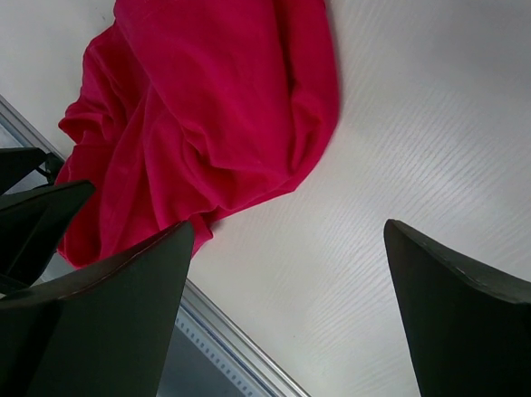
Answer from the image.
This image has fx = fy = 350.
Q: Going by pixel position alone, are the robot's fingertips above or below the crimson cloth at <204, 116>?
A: Below
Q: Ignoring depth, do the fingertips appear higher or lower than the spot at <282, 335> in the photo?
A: Higher
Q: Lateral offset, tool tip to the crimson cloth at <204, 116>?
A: Left 60 mm
